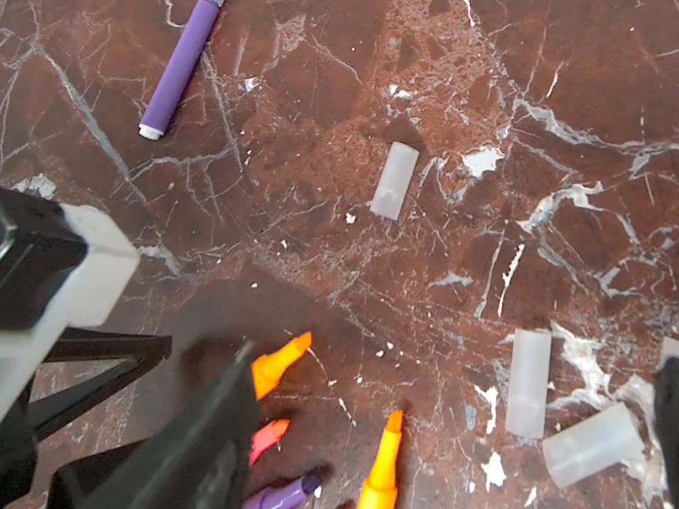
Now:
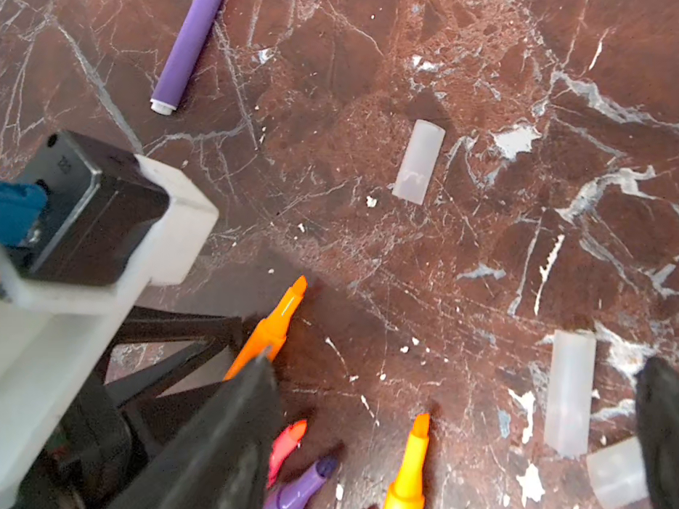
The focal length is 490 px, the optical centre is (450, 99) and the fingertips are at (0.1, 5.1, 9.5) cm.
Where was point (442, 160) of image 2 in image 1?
[415, 179]
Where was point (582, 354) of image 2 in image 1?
[539, 350]
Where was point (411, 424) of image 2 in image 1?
[385, 421]
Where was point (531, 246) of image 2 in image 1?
[495, 255]
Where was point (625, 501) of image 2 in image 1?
[575, 478]
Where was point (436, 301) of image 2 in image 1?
[409, 308]
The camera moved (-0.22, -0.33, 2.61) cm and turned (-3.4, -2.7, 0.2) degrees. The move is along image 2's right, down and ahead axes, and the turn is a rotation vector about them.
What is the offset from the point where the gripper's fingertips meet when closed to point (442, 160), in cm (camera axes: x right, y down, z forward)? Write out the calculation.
Same point in image 1: (415, 179)
Lens distortion: small, but non-square pixels can throw off triangulation
Depth ≈ 23.8 cm
Right of the camera ≈ -0.4 cm
Down from the camera ≈ 2.8 cm
Offset = (right, down, depth) - fingertips = (-0.4, 2.8, 23.8) - (0.1, 5.1, 9.5) = (-0.5, -2.3, 14.3) cm
Between the fingers? no
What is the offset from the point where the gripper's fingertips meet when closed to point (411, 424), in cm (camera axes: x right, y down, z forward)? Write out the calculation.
Same point in image 1: (385, 421)
Lens distortion: small
With the camera's turn undone = (385, 421) rotated by (3.4, 2.7, -0.2) degrees = (411, 380)
Disparity in y = 380 - 424 = -44 px
Pixels from centre = 380 - 99 = 281 px
Depth = (focal length × move down - pixels from centre × move ahead) / disparity = (490 × (-0.33) - 281 × 2.61) / (-44) = (-161.7 - 733.41) / (-44) = -895.11 / (-44) = 20.3 cm
Right of the camera ≈ -1.6 cm
Down from the camera ≈ 12.6 cm
Offset = (right, down, depth) - fingertips = (-1.6, 12.6, 20.3) - (0.1, 5.1, 9.5) = (-1.7, 7.5, 10.8) cm
Between the fingers? no
